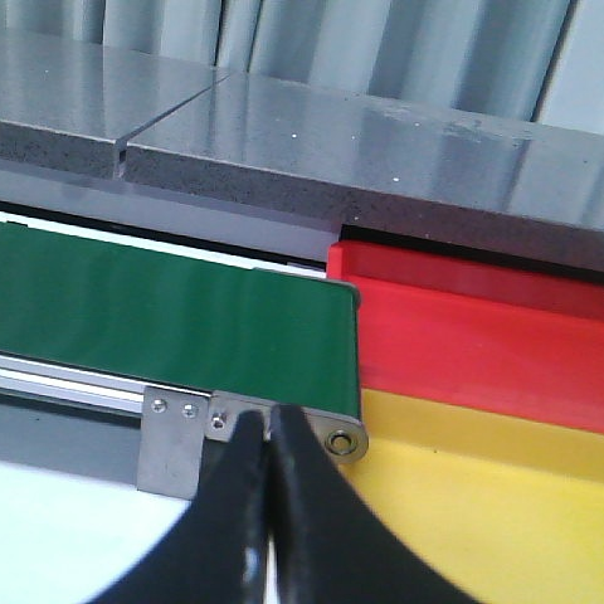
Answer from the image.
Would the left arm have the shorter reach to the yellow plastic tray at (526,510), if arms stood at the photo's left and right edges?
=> no
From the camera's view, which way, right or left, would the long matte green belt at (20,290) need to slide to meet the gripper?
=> right
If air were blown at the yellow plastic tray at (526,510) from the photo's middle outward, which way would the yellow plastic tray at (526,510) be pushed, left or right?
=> right
